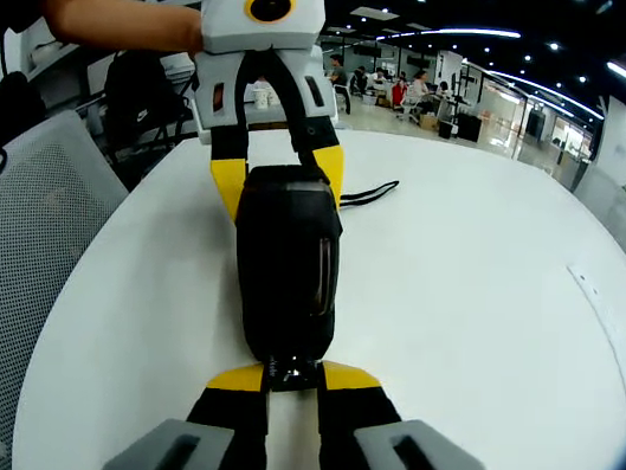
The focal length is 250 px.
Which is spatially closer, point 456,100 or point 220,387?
point 220,387

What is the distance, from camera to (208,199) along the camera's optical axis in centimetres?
25.9

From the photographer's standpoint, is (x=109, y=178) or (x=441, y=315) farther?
(x=109, y=178)

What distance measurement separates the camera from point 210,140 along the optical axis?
0.142 metres

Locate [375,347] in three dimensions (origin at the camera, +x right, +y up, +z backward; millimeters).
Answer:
(38, -66, -135)

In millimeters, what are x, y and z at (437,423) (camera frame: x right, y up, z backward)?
(70, -100, -95)

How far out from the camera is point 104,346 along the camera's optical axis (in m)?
0.111

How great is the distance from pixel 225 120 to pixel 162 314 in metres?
0.134

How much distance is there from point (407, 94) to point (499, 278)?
5002 mm

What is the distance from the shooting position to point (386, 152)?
41.0cm

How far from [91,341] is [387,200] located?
30.7 cm

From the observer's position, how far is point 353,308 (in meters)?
0.157

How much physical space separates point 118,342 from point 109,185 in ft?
0.797

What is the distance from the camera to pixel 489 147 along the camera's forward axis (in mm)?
3505

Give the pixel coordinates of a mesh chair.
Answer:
(19, 226)

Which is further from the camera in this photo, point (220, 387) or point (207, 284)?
point (207, 284)

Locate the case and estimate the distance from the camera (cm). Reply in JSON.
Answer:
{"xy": [290, 259], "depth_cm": 10.1}

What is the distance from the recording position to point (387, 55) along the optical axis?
174.77 inches

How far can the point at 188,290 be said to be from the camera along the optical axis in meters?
0.159
